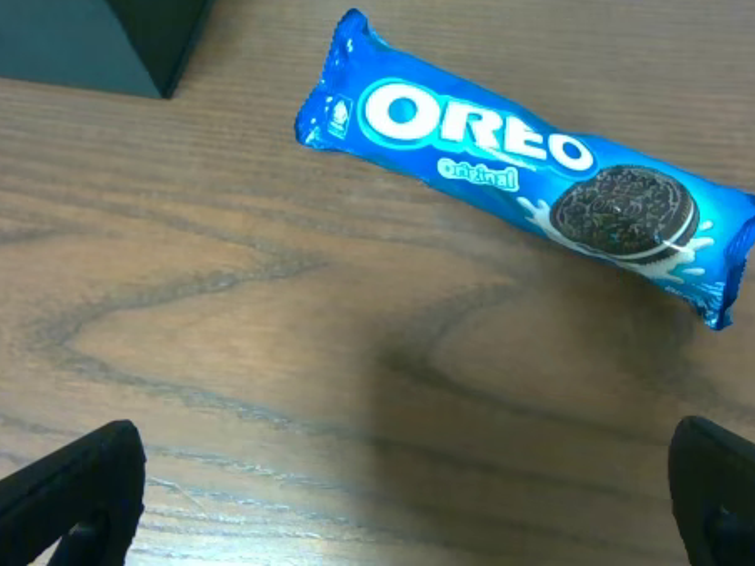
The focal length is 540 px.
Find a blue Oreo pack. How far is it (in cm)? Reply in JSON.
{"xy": [638, 214], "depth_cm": 18.5}
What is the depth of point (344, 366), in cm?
20.5
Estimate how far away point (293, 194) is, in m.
0.234
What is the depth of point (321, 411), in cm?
19.8
